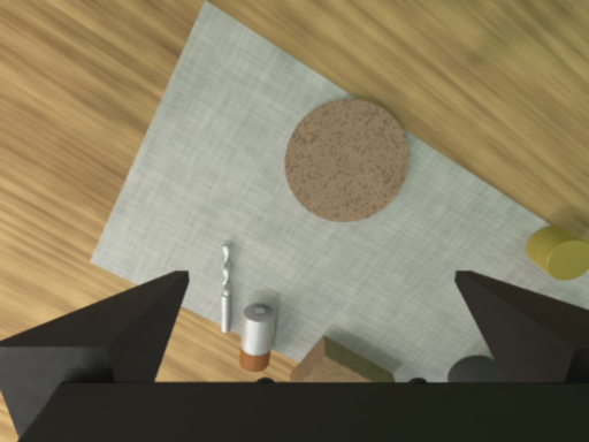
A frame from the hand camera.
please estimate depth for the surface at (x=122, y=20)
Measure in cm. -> Somewhere near 23.4 cm.
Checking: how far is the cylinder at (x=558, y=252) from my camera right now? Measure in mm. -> Maybe 259 mm.
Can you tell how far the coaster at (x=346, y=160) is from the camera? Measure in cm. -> The depth is 26.0 cm.
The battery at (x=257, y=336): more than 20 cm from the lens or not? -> Yes
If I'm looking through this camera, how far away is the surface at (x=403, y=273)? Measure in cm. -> Close to 29.6 cm.
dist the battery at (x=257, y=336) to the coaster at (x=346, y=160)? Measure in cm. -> Estimated: 15.2 cm.
